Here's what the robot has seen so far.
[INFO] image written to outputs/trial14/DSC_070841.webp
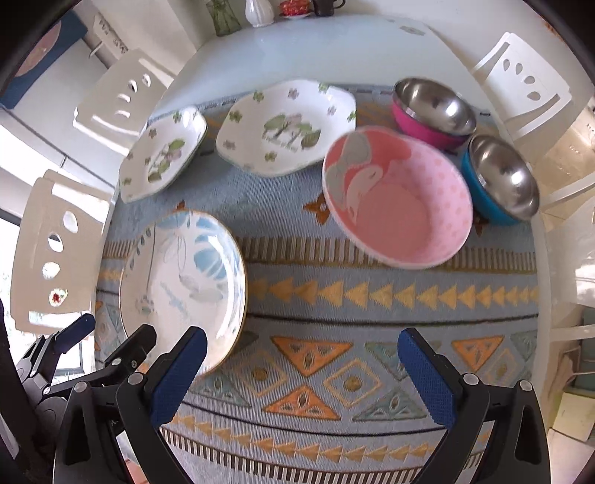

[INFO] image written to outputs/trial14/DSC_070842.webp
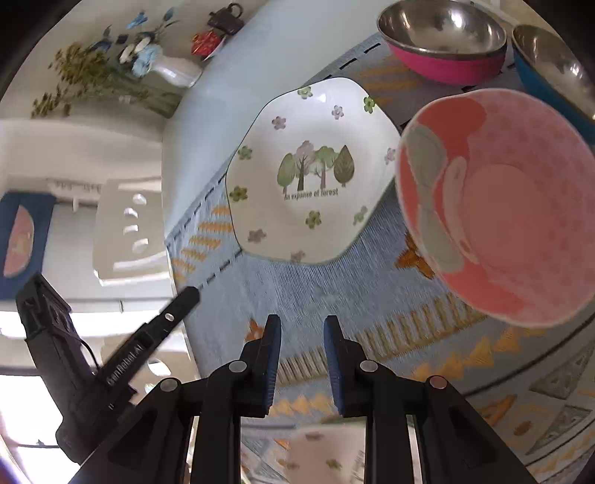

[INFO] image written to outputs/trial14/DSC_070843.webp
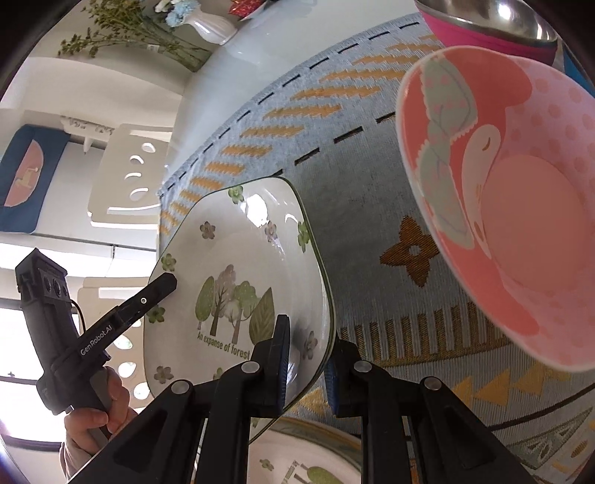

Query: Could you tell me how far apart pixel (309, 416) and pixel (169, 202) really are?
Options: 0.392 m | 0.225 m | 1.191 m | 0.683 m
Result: 0.392 m
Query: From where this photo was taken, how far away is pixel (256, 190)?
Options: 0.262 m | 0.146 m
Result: 0.146 m
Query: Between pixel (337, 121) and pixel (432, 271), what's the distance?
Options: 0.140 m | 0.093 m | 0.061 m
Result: 0.140 m
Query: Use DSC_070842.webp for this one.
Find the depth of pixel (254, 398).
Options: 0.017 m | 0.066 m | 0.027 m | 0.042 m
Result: 0.066 m
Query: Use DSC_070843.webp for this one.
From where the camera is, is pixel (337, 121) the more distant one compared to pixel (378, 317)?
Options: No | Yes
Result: Yes
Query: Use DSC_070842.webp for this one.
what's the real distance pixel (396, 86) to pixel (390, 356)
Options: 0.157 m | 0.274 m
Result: 0.274 m
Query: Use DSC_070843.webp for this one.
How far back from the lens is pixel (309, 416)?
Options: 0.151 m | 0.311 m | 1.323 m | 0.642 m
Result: 0.151 m
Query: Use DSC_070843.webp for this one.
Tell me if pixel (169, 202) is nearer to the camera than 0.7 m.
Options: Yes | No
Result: Yes
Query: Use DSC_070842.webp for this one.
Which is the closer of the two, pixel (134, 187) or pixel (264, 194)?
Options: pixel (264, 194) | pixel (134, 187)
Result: pixel (264, 194)
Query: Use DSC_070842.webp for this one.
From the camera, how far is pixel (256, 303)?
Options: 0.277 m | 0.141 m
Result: 0.277 m
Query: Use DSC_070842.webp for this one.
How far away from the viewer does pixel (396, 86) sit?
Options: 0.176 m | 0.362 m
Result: 0.176 m
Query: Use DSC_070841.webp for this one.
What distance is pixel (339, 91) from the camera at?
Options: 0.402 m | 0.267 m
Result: 0.267 m
